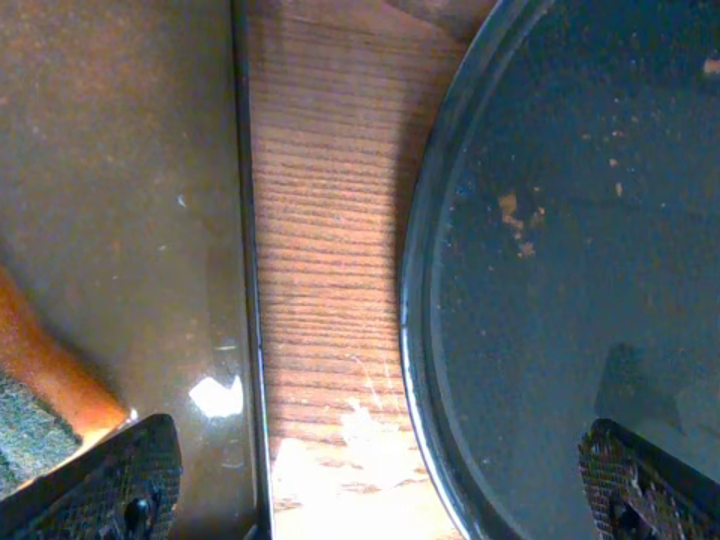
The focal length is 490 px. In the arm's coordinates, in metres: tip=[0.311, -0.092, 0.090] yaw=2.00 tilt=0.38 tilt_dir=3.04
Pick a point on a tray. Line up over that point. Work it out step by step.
Tray: at (420, 300)
Spot straight below the gripper: (328, 322)
Gap right in the image ≈ 0.032 m
Gap up in the image ≈ 0.012 m
Image right, in the arm's axes = (cos(yaw), sin(yaw)) = (cos(2.00), sin(2.00)) = (-0.416, 0.909)
Image up, in the arm's axes = (-sin(yaw), cos(yaw)) = (-0.909, -0.416)
Move = gap right × image right + gap up × image up = 0.032 × (-0.416, 0.909) + 0.012 × (-0.909, -0.416) = (-0.024, 0.024) m
Target = tip + move = (0.311, -0.092) + (-0.024, 0.024) = (0.287, -0.068) m
Length of the move = √((-0.024)² + 0.024²) = 0.034 m
Lined up before moving (within 0.02 m)? 0.034 ≥ 0.02, so no
